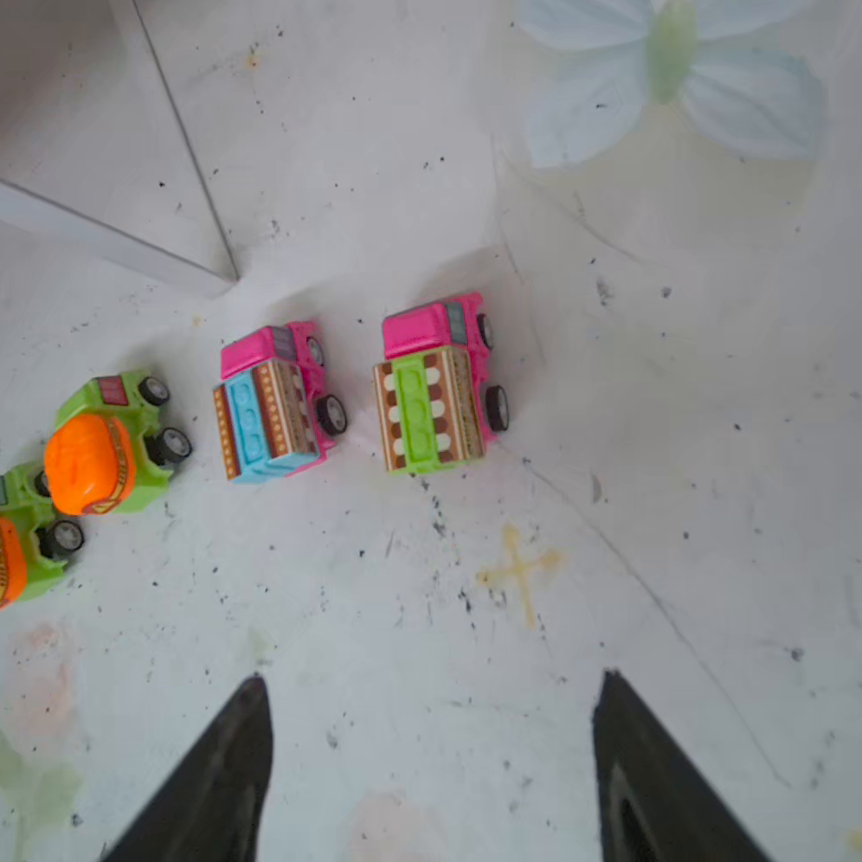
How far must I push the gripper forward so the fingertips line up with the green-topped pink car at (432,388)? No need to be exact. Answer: 7 cm
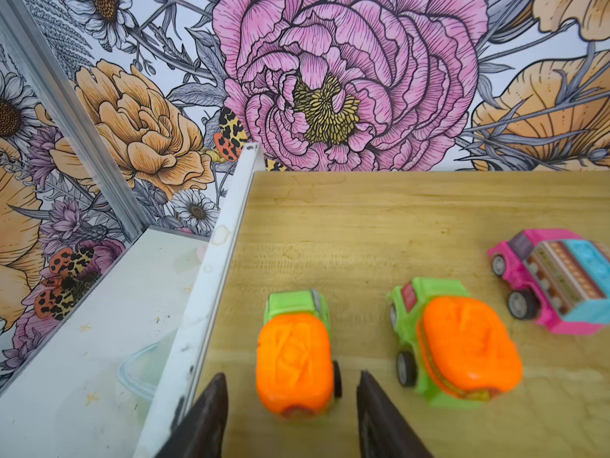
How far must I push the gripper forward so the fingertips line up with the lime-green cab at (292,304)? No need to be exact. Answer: 2 cm
